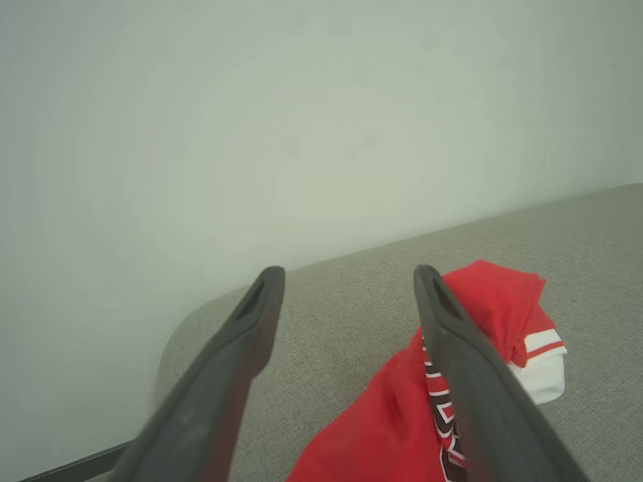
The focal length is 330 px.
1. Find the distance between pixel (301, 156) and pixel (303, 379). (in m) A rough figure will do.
Straight line: 0.26 m.
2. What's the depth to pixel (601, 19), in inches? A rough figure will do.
17 in, roughly.
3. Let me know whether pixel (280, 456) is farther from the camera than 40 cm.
no
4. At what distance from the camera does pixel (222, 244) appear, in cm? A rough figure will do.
The depth is 43 cm.
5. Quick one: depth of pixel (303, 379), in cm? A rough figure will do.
Estimated at 24 cm.
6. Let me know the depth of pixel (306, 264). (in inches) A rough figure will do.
I'd say 19 in.
